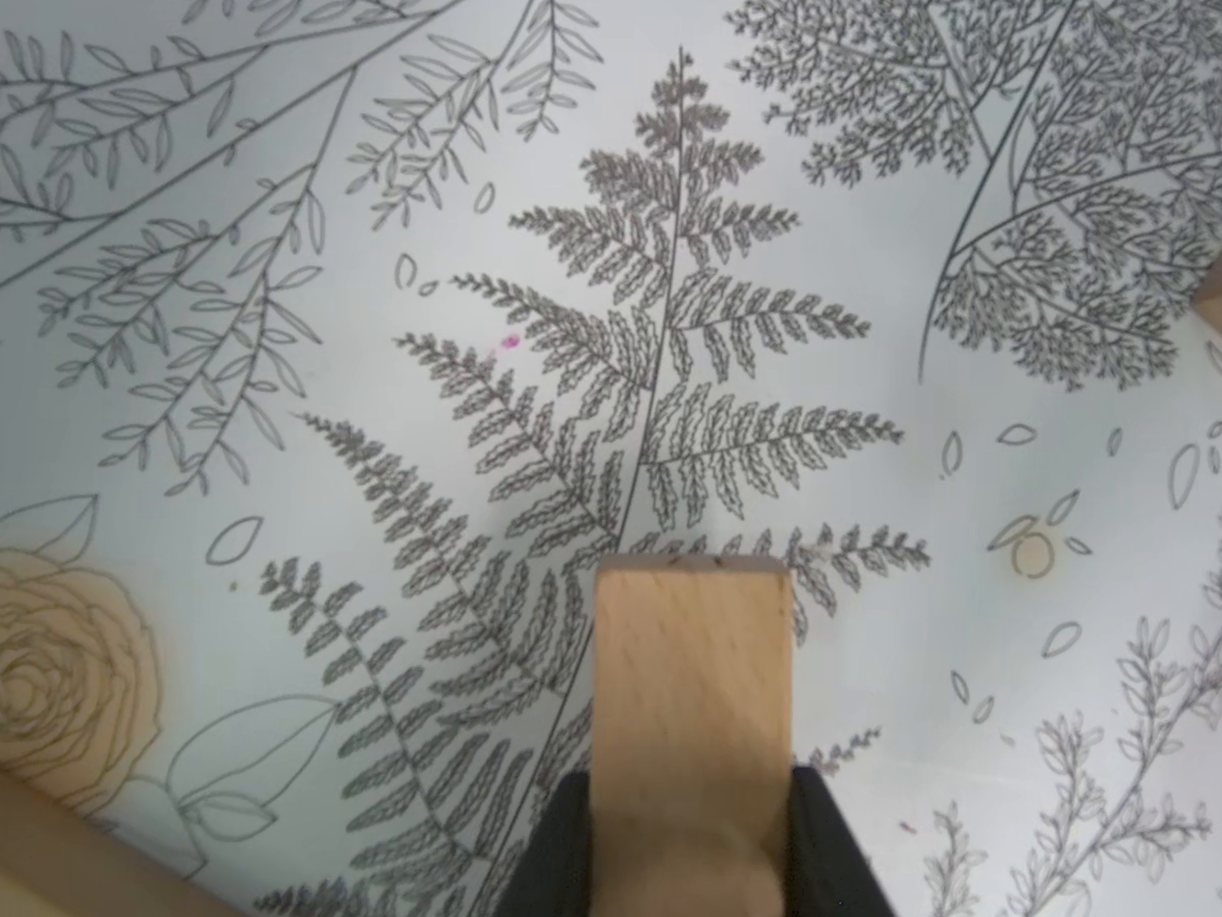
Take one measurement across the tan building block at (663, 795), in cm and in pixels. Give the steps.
Physical size: about 2.5 cm
Opposite edges: (590, 794), (788, 797)
Apparent size = sqrt((788 - 590)^2 + (797 - 794)^2) = 198 px
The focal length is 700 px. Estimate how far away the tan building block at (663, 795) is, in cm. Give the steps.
Depth = focal length * physical size / apparent size = 700 * 2.5 / 198 = 8.8 cm
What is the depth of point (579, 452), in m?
0.113
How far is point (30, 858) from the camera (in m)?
0.091
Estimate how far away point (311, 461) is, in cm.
10.8
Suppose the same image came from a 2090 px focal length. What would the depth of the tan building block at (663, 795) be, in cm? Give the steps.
Depth = focal length * physical size / apparent size = 2090 * 2.5 / 198 = 26.4 cm
